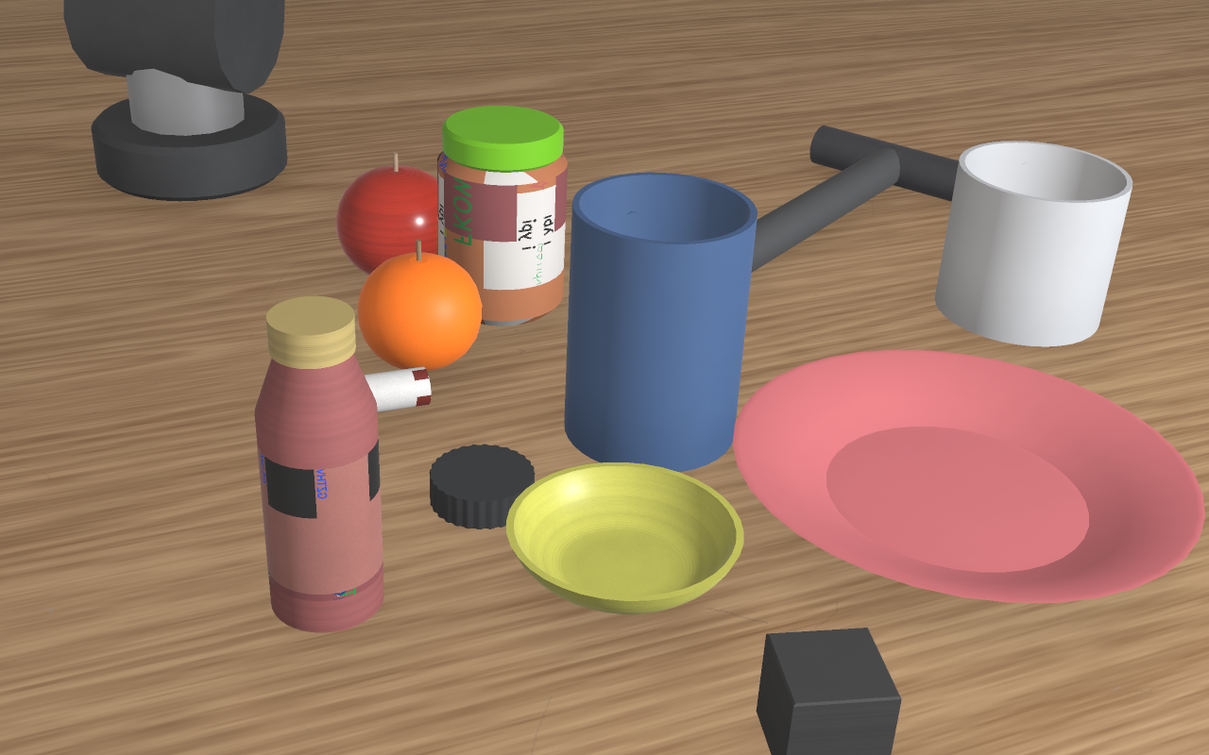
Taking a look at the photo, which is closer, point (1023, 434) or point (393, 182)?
point (1023, 434)

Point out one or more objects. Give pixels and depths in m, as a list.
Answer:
- cap (478, 485): 0.603 m
- bowl (624, 536): 0.593 m

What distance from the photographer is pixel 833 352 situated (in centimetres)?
75.1

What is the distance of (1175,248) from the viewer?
892mm

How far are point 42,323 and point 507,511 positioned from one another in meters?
0.299

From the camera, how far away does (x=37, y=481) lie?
615 mm

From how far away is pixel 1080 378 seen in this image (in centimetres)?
73.8

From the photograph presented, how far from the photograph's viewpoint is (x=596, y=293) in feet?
2.006

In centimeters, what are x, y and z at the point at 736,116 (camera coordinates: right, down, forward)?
(9.9, -19.5, 107.3)

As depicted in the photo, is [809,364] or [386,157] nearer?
[809,364]

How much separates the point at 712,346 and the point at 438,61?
61.8cm

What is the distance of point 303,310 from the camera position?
499 millimetres

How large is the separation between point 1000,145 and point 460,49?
0.536 meters

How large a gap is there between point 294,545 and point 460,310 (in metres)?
0.198

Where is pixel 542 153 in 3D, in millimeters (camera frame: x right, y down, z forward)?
(-31, -112, 718)

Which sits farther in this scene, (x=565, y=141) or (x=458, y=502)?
(x=565, y=141)

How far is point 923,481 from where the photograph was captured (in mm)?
639

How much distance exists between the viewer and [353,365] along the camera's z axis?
0.503 meters
